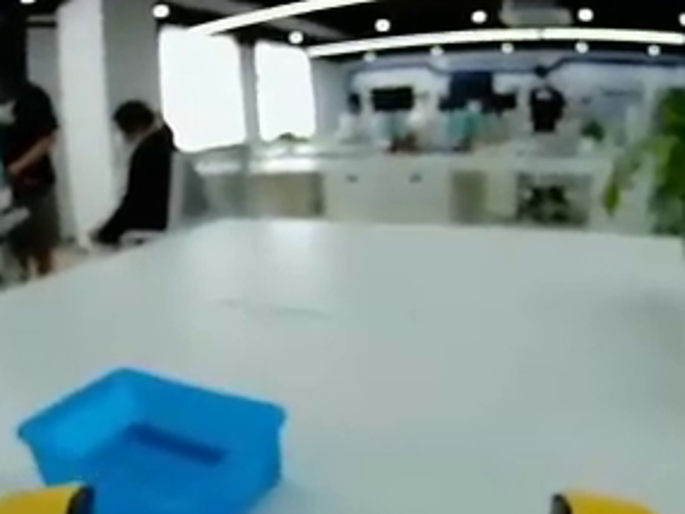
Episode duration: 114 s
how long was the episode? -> The episode lasted 114 s.
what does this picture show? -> A gripper's view over a white table with an open blue bin on it, in a large indoor room with people in the background.
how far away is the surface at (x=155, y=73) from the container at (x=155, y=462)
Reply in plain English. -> Looks like 4080 mm.
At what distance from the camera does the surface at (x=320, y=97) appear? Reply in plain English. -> Its depth is about 5334 mm.
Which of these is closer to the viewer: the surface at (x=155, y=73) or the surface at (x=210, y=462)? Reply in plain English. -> Pretty sure it's the surface at (x=210, y=462).
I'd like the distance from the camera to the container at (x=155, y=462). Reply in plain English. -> About 351 mm.
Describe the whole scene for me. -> A white tabletop fills most of the view, with an open blue bin at the lower left and yellow gripper tips at the bottom edge. Behind it is a bright, blurry office-like room with a few people, windows and ceiling lights. There's a green plant on the right.
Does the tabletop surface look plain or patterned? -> Plain white, a bit shiny
